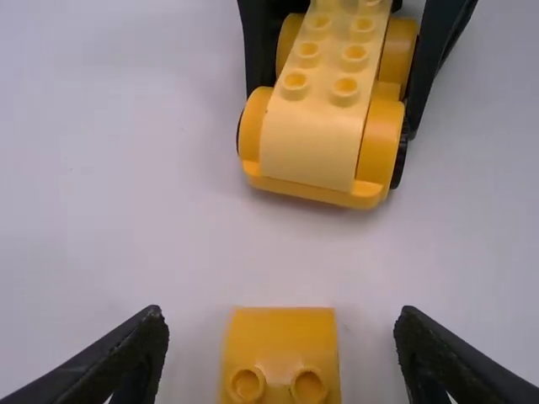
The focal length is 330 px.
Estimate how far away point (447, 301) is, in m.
0.111
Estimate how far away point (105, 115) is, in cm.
17.5
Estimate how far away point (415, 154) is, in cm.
14.1
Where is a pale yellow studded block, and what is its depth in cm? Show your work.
Pixel: (313, 125)
Endpoints: (278, 78), (371, 97)
Size in pixels = sqrt((371 - 278)**2 + (97 - 78)**2) = 95 px
True size ~ 3.1 cm
Distance = focal length * true size / size in pixels = 330 * 3.1 / 95 = 10.8 cm
